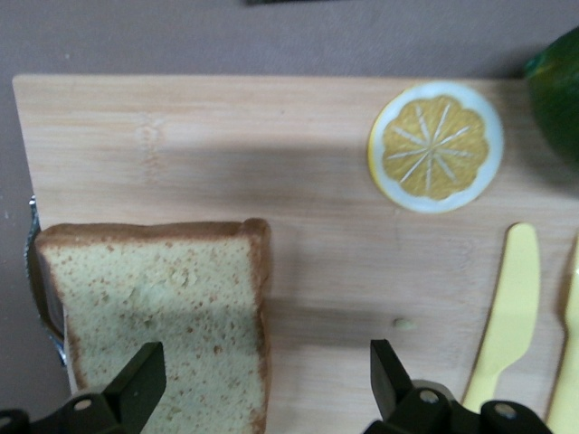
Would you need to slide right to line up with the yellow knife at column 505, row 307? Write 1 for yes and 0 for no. 1
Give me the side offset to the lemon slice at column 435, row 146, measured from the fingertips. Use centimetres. right by 7.5 cm
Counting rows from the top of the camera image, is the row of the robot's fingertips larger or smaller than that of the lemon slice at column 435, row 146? larger
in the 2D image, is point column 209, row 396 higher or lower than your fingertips lower
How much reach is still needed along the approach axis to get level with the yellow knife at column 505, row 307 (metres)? 0.010 m
